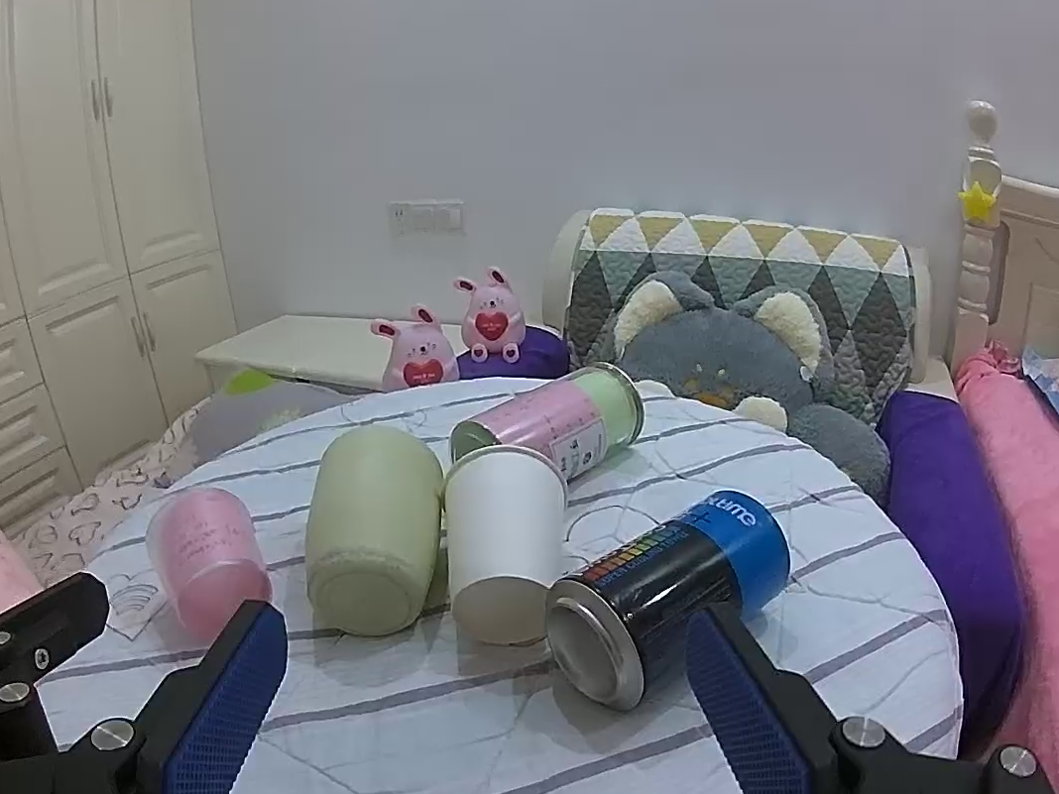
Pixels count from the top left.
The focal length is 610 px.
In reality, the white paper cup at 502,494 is 0.05 m wide.
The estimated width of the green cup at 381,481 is 0.07 m.
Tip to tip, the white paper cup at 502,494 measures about 0.10 m.
